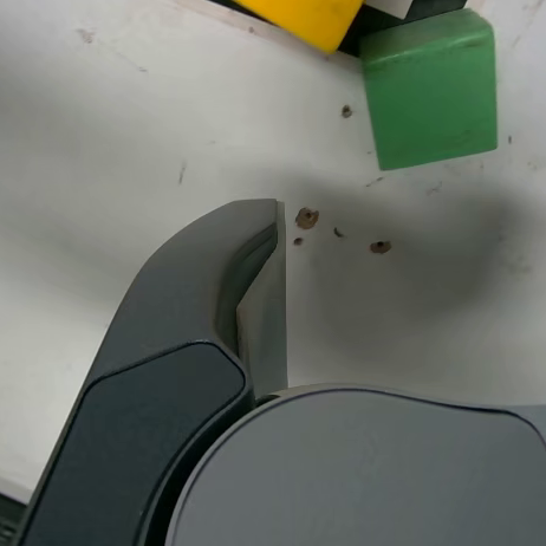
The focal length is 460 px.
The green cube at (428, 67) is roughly 39 mm across.
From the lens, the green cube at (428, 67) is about 143 mm away.
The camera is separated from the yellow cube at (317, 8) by 102 mm.
